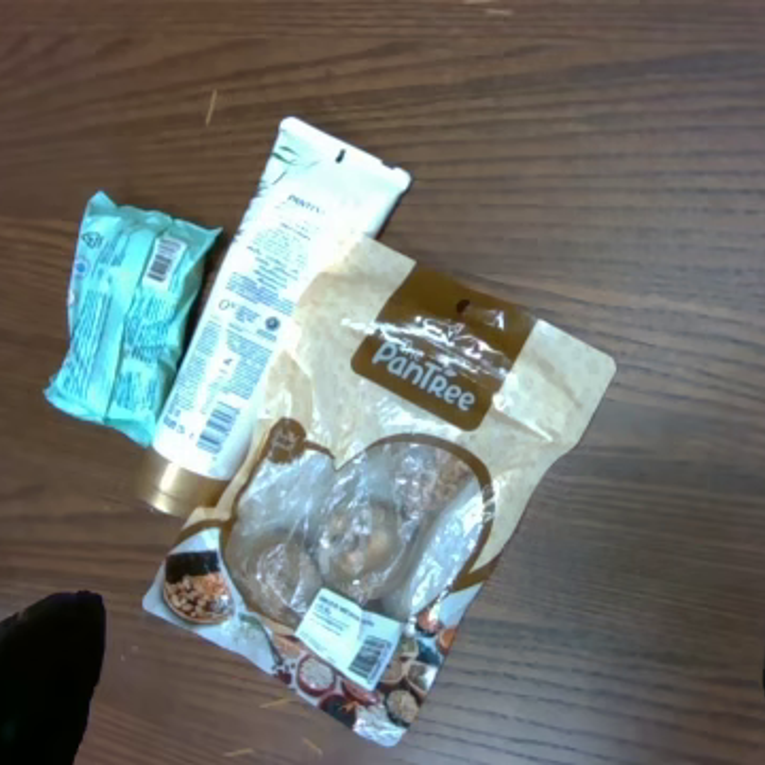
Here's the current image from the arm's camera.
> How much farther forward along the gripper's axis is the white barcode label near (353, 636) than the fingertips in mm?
Estimated 184 mm.
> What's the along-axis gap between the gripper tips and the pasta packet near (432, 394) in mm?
Close to 226 mm.
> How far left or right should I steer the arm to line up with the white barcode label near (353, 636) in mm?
Roughly 38 mm to the left.
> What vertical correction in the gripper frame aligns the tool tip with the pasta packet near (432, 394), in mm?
It's 73 mm down in the gripper's frame.
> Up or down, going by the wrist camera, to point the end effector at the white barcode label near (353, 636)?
Down, toward the white barcode label near (353, 636).
